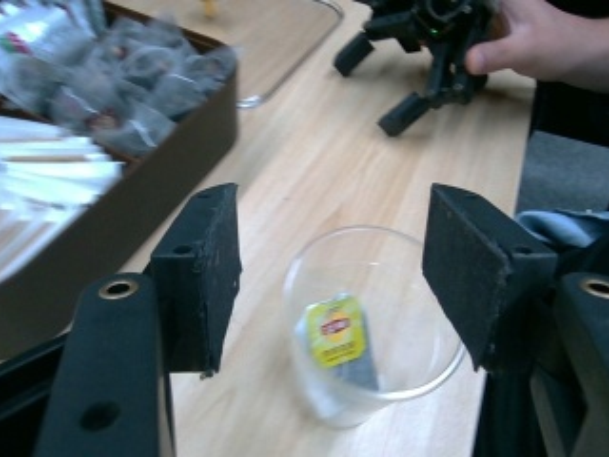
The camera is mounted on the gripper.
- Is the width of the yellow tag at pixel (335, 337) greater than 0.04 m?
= nope
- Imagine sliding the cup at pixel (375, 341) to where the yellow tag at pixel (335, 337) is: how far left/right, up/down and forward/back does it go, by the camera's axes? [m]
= left by 0.024, up by 0.010, back by 0.028
